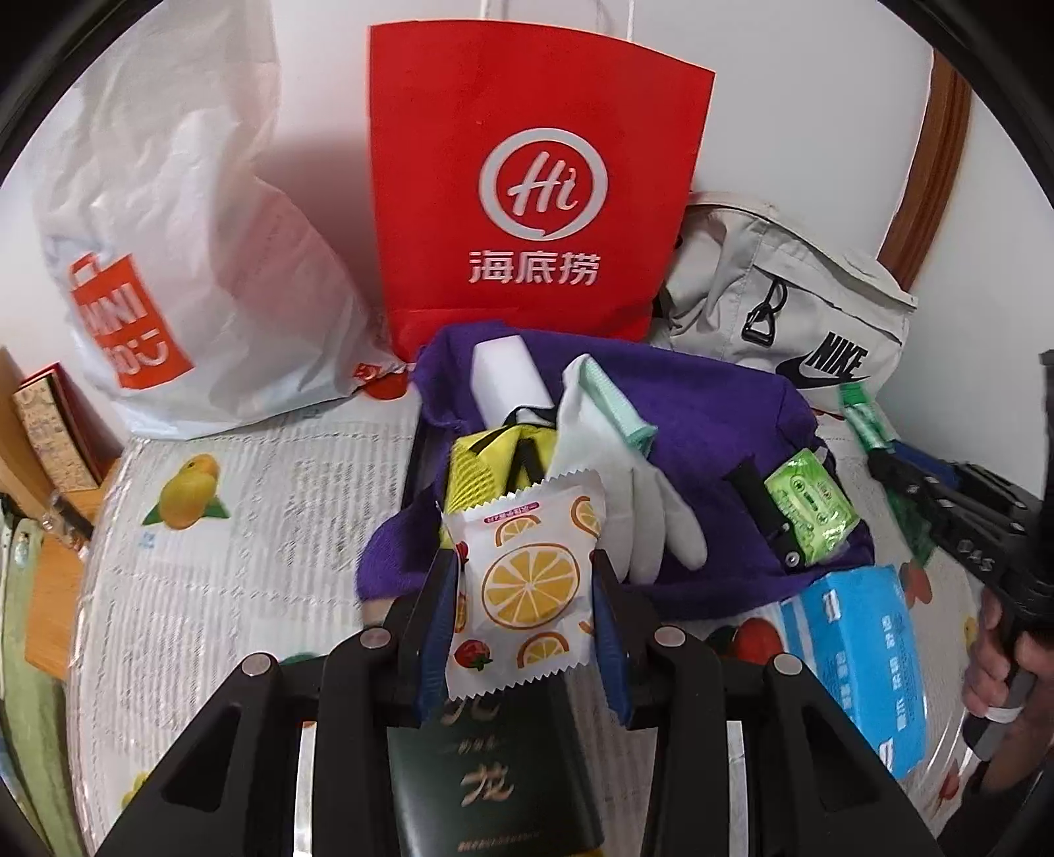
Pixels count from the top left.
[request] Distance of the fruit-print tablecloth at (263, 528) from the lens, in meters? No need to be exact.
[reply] approx. 0.22 meters
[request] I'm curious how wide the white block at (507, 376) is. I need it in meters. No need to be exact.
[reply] approx. 0.04 meters
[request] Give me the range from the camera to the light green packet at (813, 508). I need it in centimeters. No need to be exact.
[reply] approx. 24 centimeters
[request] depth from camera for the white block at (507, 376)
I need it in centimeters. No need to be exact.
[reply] approx. 23 centimeters
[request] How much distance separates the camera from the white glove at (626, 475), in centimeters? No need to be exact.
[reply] approx. 21 centimeters
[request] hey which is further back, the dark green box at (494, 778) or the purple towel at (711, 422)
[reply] the purple towel
